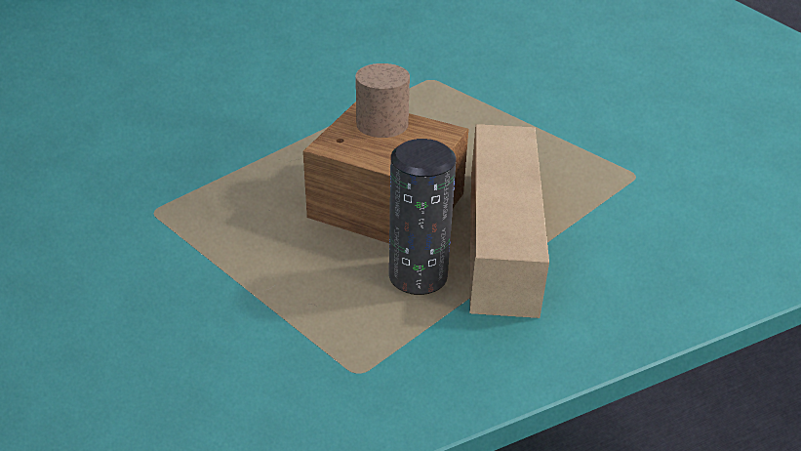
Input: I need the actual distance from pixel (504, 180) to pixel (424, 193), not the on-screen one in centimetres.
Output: 13.0 cm
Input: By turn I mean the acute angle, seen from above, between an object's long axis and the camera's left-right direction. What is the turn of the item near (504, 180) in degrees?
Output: 86°
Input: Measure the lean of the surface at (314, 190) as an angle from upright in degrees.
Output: 0°
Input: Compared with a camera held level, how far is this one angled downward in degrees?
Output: 38°
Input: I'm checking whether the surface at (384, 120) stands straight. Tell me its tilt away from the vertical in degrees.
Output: 0°
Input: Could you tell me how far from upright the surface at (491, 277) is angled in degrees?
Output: 0°
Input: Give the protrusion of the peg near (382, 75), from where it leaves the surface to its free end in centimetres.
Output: 5.2 cm
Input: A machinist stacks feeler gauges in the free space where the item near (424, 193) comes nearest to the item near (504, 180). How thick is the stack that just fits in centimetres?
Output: 2.0 cm
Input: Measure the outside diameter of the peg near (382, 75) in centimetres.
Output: 5.1 cm
